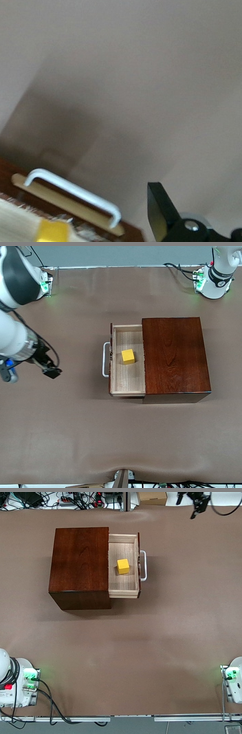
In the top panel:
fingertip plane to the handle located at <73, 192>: 9.3 inches
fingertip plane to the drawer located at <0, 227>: 10.8 inches
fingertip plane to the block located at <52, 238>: 9.3 inches
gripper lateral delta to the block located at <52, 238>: 1.7 inches left
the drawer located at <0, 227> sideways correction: 5.4 inches left
